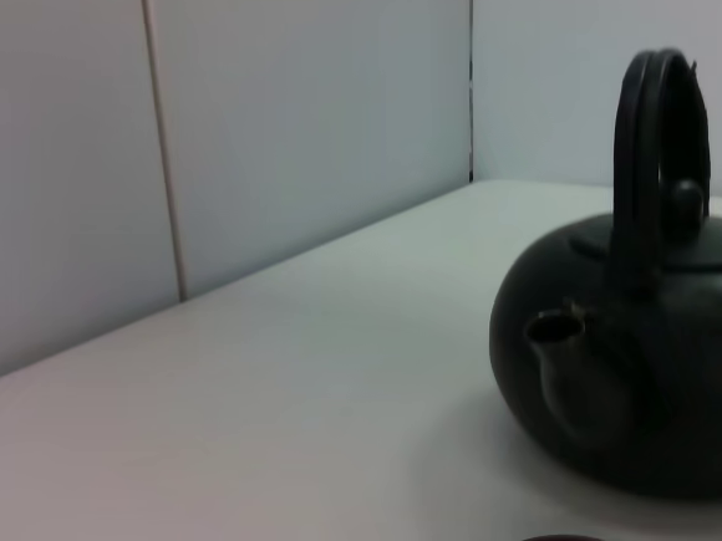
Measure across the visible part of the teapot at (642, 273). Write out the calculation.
Real size ≈ 15.3 cm
Opposite edges: (642, 52), (642, 493)
Size in the image = 493 - 52 = 441 px
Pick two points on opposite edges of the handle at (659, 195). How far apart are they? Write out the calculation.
Real size ≈ 8.5 cm
Opposite edges: (654, 292), (669, 50)
Size in the image = sqrt((669 - 654)^2 + (292 - 50)^2) = 242 px
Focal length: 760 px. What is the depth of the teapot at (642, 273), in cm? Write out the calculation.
Distance from the camera = focal length * real size / size in the image = 760 * 15.3 / 441 = 26.4 cm
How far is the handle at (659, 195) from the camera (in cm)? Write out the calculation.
Distance from the camera = focal length * real size / size in the image = 760 * 8.5 / 242 = 26.7 cm
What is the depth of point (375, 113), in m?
0.64
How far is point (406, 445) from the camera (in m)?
0.32
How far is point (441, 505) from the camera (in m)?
0.28
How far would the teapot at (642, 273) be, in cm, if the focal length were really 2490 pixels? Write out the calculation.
Distance from the camera = focal length * real size / size in the image = 2490 * 15.3 / 441 = 86.4 cm
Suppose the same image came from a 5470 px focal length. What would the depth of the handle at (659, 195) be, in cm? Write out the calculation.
Distance from the camera = focal length * real size / size in the image = 5470 * 8.5 / 242 = 192.1 cm
